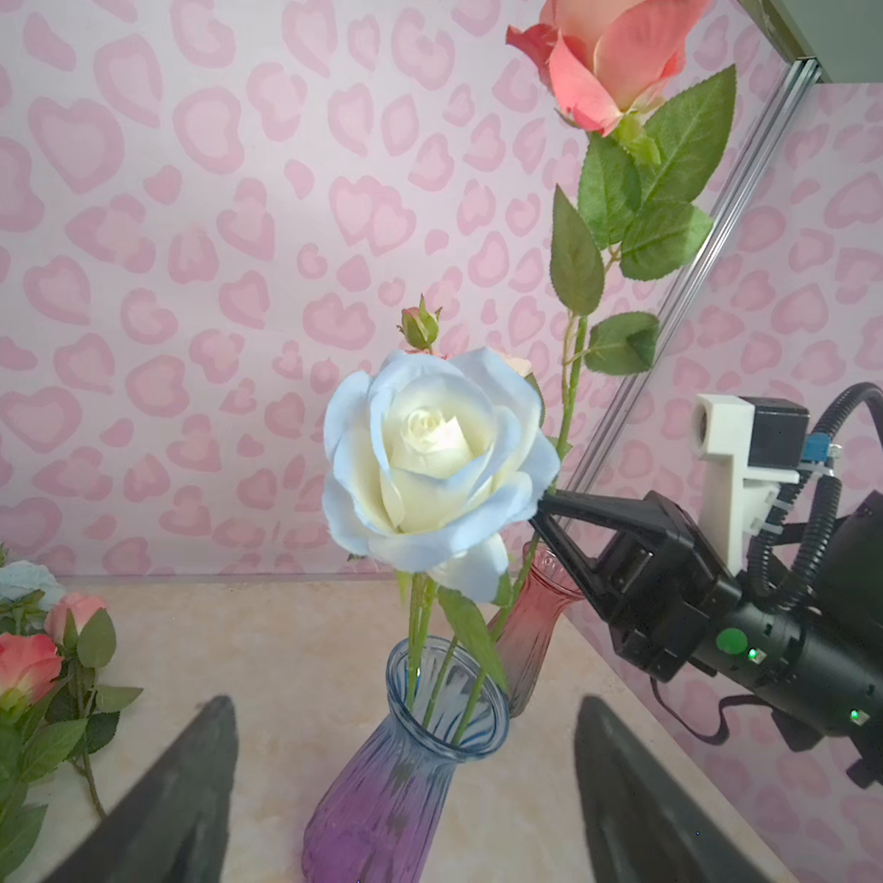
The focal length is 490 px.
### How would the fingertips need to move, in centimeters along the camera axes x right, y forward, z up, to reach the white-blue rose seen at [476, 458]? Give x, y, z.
(2.5, 6.4, 4.6)

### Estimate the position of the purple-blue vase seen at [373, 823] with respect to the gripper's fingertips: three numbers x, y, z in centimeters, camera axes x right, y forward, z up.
(-2.1, 29.9, -23.3)

